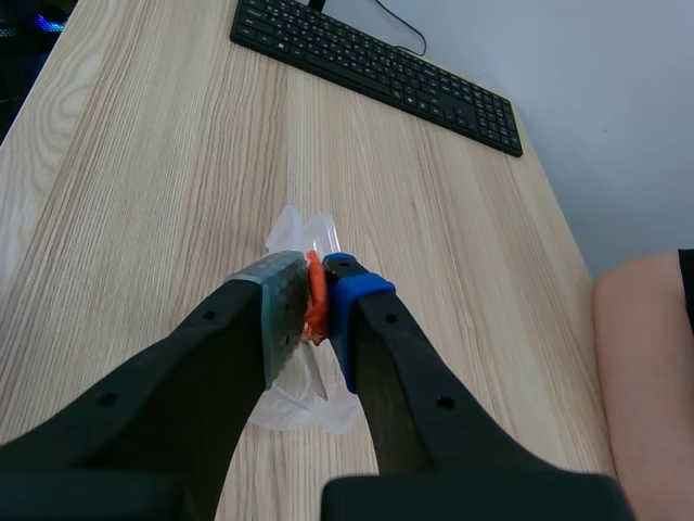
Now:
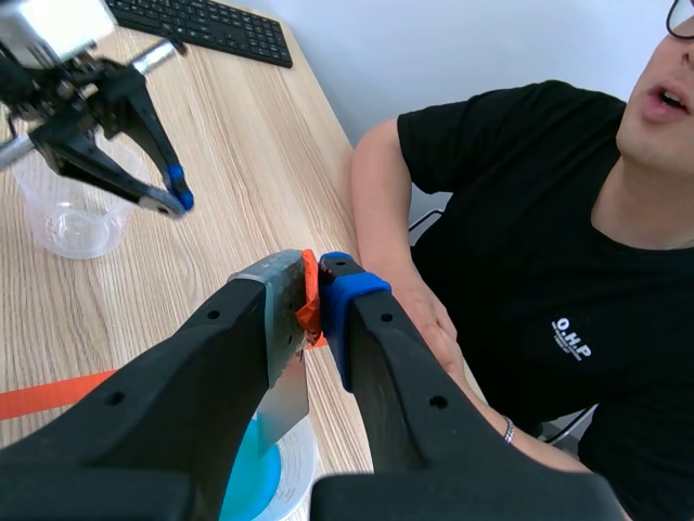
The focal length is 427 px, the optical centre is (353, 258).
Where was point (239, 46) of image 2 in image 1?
[468, 125]
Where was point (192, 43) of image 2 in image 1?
[420, 117]
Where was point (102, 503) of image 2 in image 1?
on the gripper
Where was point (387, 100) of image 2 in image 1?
[619, 210]
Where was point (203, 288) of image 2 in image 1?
hidden
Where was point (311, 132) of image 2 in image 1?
[544, 248]
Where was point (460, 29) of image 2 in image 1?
out of view
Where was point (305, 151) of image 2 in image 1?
[538, 275]
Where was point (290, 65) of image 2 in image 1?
[519, 154]
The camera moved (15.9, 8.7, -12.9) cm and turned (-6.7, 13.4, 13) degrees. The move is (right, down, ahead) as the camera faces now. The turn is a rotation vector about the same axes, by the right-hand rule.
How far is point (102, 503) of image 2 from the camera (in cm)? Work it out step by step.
In image 1: it moves with the camera, so can't triangulate
Estimated depth ≈ 4.2 cm
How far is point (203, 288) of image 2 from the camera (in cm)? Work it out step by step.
In image 1: hidden, so can't triangulate
Estimated depth ≈ 43.2 cm
